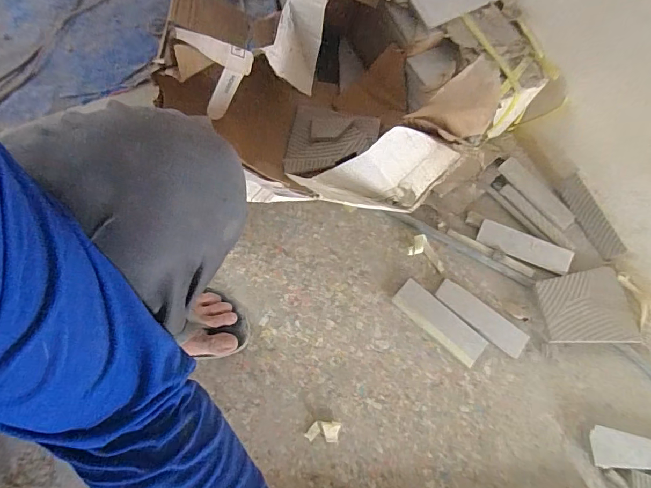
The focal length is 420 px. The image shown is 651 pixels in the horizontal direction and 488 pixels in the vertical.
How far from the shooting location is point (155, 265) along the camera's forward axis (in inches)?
9.59

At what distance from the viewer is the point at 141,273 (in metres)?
0.247

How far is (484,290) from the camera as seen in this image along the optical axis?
690mm

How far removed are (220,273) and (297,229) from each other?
14.4cm

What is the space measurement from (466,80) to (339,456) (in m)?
0.529

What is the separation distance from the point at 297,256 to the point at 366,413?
10.14 inches

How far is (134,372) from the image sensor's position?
248 millimetres

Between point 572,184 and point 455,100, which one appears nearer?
point 455,100

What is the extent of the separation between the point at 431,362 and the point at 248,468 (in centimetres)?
40.1

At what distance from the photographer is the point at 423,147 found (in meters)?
0.569

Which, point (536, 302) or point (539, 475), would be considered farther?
point (536, 302)

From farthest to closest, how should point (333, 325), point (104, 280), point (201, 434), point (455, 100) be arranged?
point (333, 325) > point (455, 100) > point (201, 434) > point (104, 280)

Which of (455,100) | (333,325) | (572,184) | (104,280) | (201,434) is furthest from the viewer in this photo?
(572,184)

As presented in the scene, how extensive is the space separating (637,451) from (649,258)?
0.280 metres

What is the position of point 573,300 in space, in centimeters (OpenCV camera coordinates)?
(38.5, 8.7, 67.1)

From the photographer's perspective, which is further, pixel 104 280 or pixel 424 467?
pixel 424 467

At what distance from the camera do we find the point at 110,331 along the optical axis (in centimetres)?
22.9

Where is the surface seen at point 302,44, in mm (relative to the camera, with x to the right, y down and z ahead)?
(-37, -313, 657)

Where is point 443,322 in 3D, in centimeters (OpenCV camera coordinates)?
(18.0, 12.0, 65.2)

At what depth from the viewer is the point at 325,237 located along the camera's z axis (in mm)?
698

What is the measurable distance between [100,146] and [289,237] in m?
0.472

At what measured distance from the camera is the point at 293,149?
0.725 meters

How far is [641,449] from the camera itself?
0.599m
